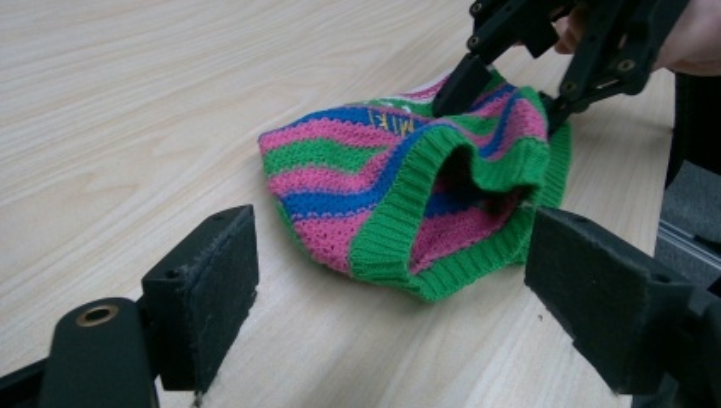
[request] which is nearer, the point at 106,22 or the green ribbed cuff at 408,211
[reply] the green ribbed cuff at 408,211
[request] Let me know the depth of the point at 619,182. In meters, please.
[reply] about 0.249 m
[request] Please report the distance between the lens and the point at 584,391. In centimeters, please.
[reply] about 15.3 cm
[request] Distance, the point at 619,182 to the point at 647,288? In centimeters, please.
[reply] about 22.5 cm
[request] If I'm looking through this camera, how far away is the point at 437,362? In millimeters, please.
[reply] about 151 mm
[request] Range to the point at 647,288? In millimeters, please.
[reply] about 64 mm
